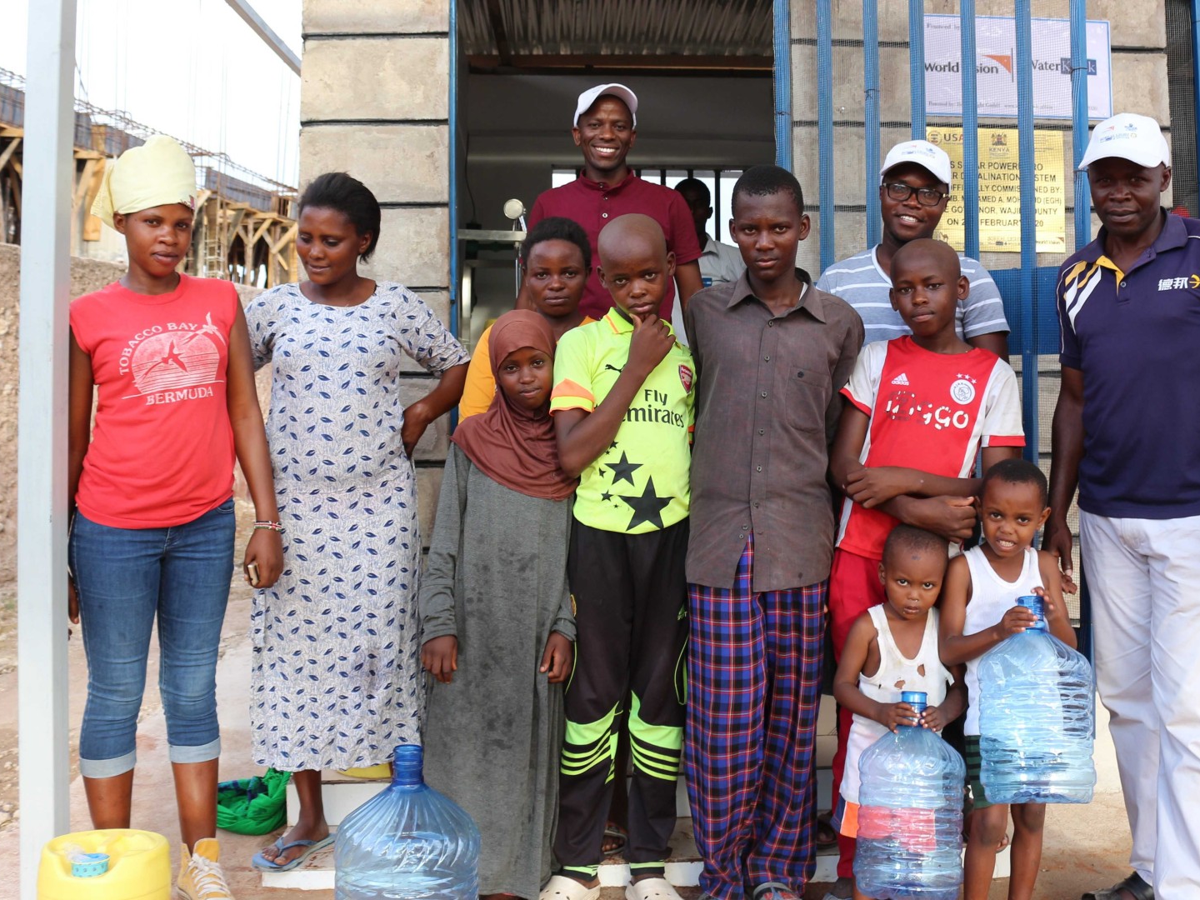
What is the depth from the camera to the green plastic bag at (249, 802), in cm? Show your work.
Edge pixels: (217, 800), (286, 800)
Physical size parallel to the image plane ~ 21.4 cm
Apparent size = 286 - 217 = 69 px
Focal length ~ 1070 px
Depth = focal length * physical size / apparent size = 1070 * 21.4 / 69 = 331.9 cm
